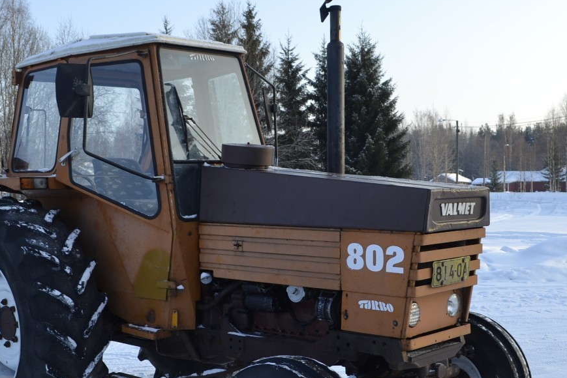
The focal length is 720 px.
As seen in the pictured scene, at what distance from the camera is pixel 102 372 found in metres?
4.32

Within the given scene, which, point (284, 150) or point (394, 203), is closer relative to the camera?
point (394, 203)

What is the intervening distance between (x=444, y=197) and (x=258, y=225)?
3.41 ft

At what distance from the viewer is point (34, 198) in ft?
16.3

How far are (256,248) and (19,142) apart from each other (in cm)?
231

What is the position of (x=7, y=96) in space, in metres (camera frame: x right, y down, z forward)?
(-12.38, -4.15, 32.25)

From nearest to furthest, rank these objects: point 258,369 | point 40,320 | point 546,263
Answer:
1. point 258,369
2. point 40,320
3. point 546,263

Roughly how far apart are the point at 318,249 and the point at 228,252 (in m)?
0.60

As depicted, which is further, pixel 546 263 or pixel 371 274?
pixel 546 263

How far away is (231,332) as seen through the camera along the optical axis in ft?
13.9

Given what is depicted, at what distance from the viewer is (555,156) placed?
77964 millimetres

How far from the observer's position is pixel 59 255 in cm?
430

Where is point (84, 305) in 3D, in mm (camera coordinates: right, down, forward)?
(-1193, 697, 4230)

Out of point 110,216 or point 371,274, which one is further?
point 110,216

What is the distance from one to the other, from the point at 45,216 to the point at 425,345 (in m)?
2.52

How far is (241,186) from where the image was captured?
13.5 feet

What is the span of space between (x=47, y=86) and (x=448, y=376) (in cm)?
333

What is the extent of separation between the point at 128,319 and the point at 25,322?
2.07 feet

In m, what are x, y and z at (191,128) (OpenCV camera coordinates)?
(-0.57, -0.37, 4.44)

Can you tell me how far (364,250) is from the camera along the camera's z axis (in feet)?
12.1

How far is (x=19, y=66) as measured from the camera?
521cm

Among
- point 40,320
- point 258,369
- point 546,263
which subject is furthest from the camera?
point 546,263

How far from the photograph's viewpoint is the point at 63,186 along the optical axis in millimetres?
4835
